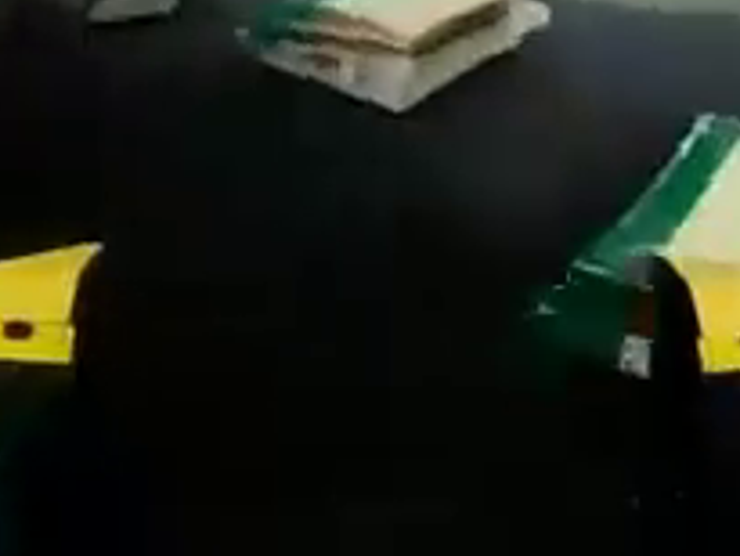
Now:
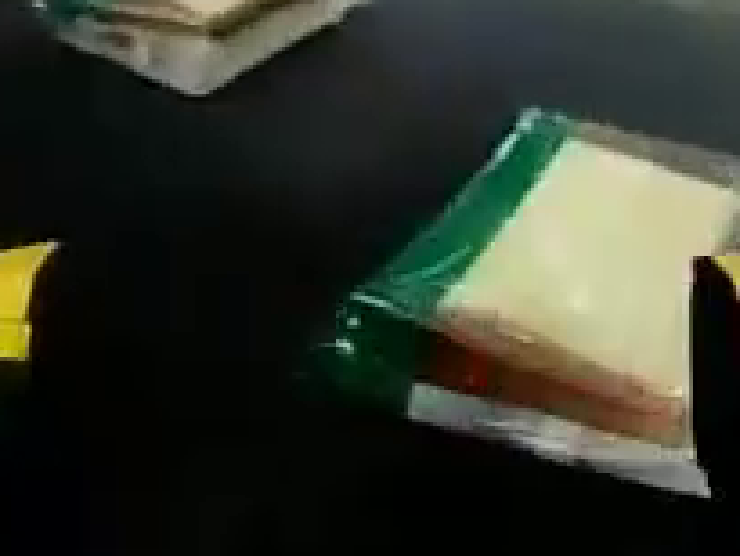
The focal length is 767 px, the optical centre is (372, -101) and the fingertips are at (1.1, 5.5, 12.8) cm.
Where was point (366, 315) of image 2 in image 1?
[581, 289]
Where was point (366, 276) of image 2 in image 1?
[562, 266]
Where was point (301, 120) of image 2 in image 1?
[483, 140]
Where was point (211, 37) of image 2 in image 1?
[412, 57]
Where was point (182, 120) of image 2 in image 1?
[381, 137]
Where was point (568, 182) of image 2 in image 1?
out of view
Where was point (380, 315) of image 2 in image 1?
[597, 280]
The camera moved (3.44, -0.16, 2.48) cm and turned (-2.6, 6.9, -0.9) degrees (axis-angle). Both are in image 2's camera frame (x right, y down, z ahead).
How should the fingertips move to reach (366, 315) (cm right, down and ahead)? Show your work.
Same point in image 1: (581, 289)
Lens distortion: too large to triangulate
Depth by eye: about 16.6 cm
Right of the camera: about -0.2 cm
Down from the camera: about 10.1 cm
Offset = (right, down, depth) - fingertips = (-0.2, 10.1, 16.6) - (1.1, 5.5, 12.8) = (-1.3, 4.6, 3.8) cm
Would the fingertips close on that exact spot? no
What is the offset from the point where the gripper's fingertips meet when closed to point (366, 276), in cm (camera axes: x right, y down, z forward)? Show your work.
Same point in image 1: (562, 266)
Lens distortion: too large to triangulate
Depth by eye: about 21.4 cm
Right of the camera: about -0.2 cm
Down from the camera: about 11.5 cm
Offset = (right, down, depth) - fingertips = (-0.2, 11.5, 21.4) - (1.1, 5.5, 12.8) = (-1.3, 6.0, 8.6) cm
Would the fingertips close on that exact spot? no
